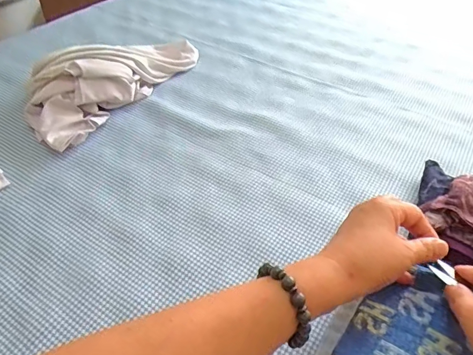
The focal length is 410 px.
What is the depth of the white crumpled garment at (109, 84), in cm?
67.5
